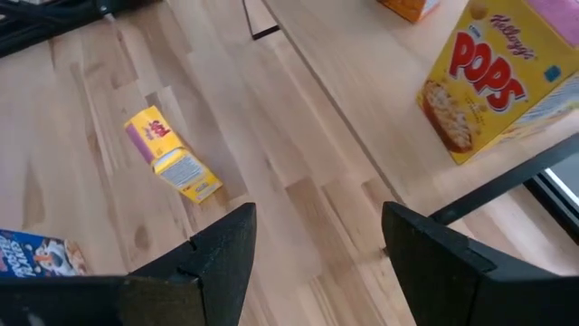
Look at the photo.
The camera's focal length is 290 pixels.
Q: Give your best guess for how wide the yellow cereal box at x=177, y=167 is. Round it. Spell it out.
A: Four centimetres.
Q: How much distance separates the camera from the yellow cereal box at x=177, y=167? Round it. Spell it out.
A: Thirty centimetres.
